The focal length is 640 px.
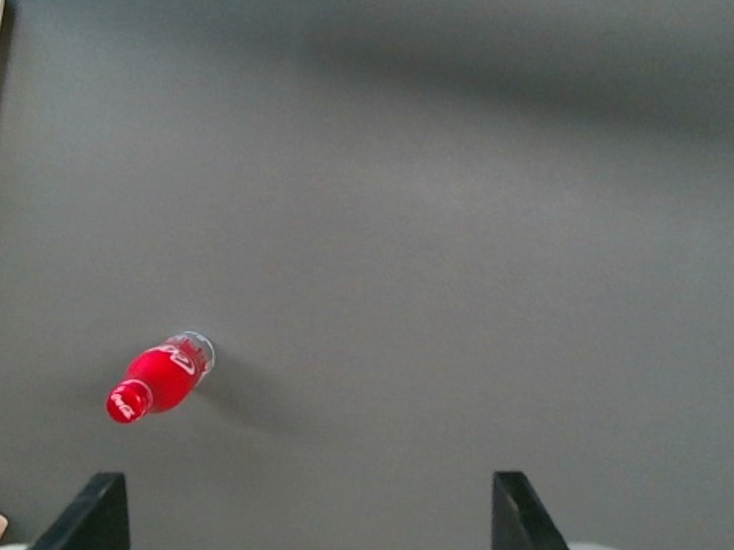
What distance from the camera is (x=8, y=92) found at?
61.9 centimetres

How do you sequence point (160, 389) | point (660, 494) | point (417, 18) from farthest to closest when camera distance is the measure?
point (660, 494), point (417, 18), point (160, 389)

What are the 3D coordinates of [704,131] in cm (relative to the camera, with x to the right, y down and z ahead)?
(32.9, -14.1, 63.7)

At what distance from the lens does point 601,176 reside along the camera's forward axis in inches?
25.21

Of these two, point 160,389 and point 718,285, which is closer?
point 160,389

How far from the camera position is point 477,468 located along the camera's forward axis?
675mm

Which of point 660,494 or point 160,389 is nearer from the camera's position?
point 160,389

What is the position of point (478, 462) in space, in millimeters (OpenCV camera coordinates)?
(116, 195, 673)

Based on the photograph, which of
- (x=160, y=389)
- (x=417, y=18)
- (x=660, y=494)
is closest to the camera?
(x=160, y=389)

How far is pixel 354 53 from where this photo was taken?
0.618 meters

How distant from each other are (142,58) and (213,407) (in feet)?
1.170

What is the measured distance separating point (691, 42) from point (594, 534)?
516mm

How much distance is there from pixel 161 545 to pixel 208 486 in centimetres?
8.6

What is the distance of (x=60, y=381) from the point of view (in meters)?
0.651

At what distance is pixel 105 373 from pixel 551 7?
57.3 cm

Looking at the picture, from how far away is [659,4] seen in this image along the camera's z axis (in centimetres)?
62.2

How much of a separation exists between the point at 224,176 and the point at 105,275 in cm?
15.9

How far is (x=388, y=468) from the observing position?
66.8cm

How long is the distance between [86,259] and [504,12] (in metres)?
0.480

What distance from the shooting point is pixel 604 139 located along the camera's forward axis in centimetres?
63.6

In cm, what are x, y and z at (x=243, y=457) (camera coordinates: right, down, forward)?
(-12.8, 19.0, 66.3)

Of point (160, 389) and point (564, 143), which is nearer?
point (160, 389)

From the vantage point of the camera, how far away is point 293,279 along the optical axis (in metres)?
0.643
